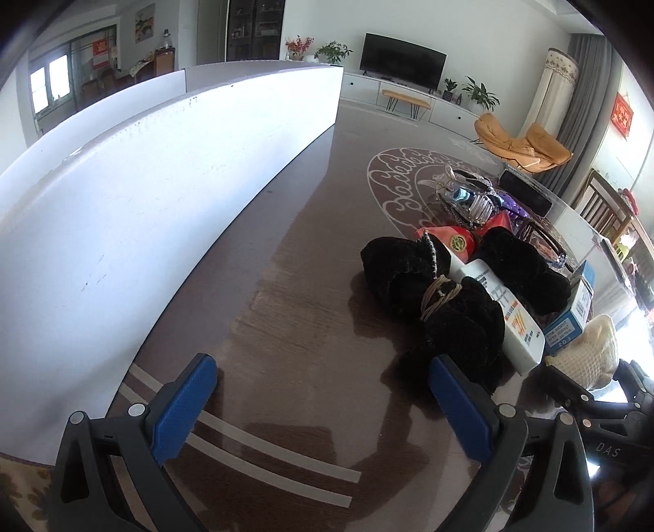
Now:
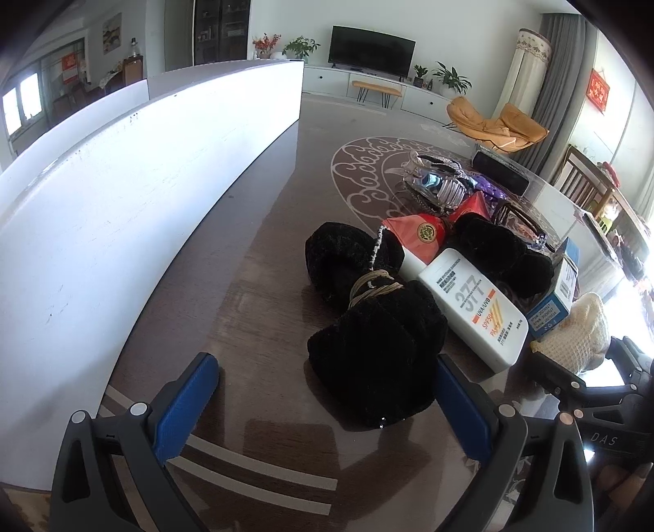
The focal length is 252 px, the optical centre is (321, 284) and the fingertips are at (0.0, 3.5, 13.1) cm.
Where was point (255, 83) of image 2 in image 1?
[298, 84]
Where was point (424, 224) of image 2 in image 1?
[456, 235]
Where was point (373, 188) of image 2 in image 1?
[407, 198]
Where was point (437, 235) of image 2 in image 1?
[467, 246]
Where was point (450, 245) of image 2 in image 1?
[478, 256]
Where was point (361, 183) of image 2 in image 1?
[396, 192]
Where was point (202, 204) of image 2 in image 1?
[244, 195]
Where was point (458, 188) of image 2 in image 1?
[487, 205]
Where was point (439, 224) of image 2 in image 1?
[469, 236]
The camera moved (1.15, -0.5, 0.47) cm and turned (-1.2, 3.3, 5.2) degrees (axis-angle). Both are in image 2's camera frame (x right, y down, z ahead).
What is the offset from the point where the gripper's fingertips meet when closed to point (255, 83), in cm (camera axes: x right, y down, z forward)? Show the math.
Same point in image 1: (298, 84)
Lens distortion: too large to triangulate
Estimated depth ≈ 17.3 cm
Right of the camera ≈ -6.1 cm
Down from the camera ≈ -18.7 cm
Offset = (right, down, depth) − fingertips = (-6.1, -18.7, 17.3) − (0.0, 3.5, 13.1) = (-6.1, -22.2, 4.2) cm
Between the fingers? no
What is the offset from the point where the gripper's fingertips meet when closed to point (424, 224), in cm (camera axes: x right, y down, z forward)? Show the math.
Same point in image 1: (456, 235)
Lens distortion: too large to triangulate
Estimated depth ≈ 14.5 cm
Right of the camera ≈ 6.5 cm
Down from the camera ≈ -3.8 cm
Offset = (right, down, depth) − fingertips = (6.5, -3.8, 14.5) − (0.0, 3.5, 13.1) = (6.5, -7.3, 1.4) cm
Between the fingers? no
